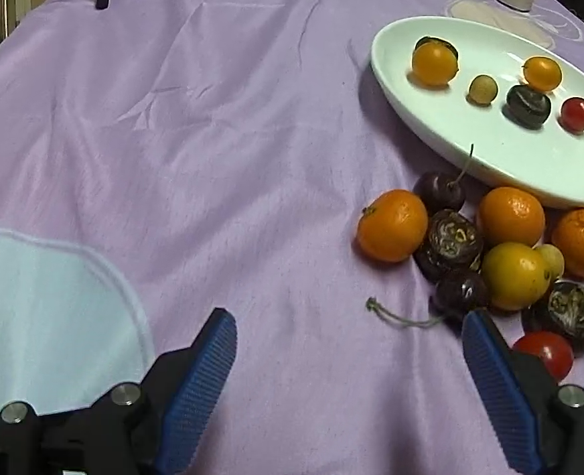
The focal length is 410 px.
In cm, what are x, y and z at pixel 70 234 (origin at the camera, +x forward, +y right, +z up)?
(20.3, -12.2, -0.1)

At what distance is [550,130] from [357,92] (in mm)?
172

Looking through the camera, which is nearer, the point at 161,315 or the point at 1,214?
the point at 161,315

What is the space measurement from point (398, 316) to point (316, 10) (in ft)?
1.152

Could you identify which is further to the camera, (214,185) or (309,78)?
(309,78)

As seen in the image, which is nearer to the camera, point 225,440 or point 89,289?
point 225,440

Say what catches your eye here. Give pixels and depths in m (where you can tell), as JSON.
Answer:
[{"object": "red tomato", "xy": [545, 350]}, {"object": "purple cloth", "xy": [213, 116], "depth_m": 0.269}, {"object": "white oval plate", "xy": [583, 176], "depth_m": 0.258}]

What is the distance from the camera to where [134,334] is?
0.171m

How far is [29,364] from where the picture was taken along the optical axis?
156mm

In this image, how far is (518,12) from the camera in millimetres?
509

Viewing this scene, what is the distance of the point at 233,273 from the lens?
0.647ft

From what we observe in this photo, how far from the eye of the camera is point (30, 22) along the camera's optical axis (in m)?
0.375

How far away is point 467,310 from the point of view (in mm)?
175

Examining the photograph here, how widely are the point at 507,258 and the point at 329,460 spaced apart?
0.408ft

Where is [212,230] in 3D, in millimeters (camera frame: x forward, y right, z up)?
(211, -41, 4)

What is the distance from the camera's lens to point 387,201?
0.195 m

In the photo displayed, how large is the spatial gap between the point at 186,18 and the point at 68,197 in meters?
0.241

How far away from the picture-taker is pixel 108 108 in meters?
0.273
